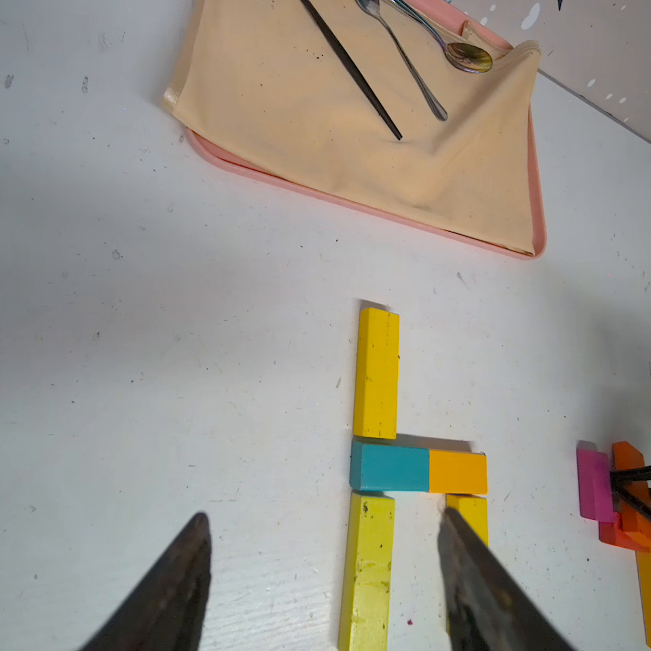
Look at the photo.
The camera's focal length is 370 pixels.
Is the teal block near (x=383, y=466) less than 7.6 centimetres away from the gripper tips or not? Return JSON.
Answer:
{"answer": false}
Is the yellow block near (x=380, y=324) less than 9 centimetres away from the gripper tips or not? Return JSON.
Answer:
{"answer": false}
